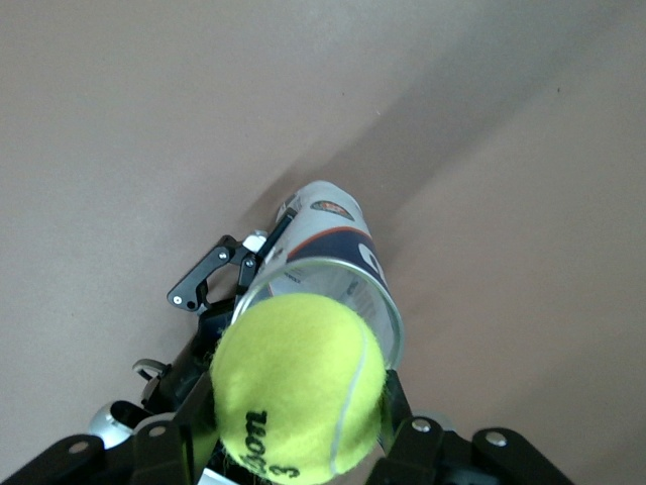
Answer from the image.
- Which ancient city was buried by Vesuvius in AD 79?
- Pompeii
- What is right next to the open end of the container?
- A tennis ball is right in front of the container's open end.
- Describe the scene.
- A black gripper in the foreground has a yellow-green tennis ball between its fingers. Just beyond it is an open cylindrical container with a printed label, with another black jointed gripper beside it. The background is a plain greyish-beige surface with soft shadows.
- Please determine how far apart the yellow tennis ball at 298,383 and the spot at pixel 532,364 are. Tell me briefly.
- About 16.4 inches, straight-line.
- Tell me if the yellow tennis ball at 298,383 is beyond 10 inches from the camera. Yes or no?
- no
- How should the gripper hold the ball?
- Firmly, from both sides.
